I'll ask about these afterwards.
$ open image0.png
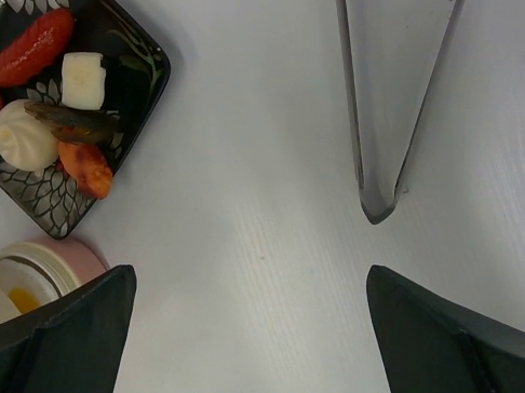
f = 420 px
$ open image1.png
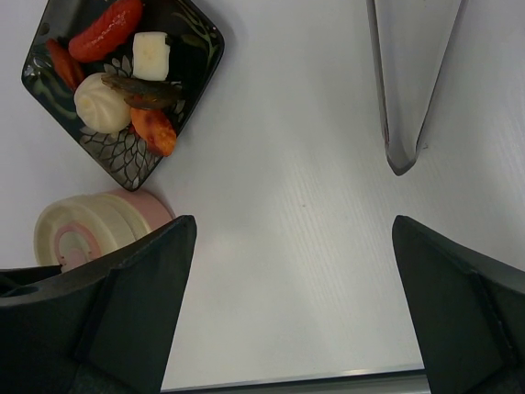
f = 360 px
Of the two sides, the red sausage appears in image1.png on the left.
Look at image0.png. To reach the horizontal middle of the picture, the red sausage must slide right.
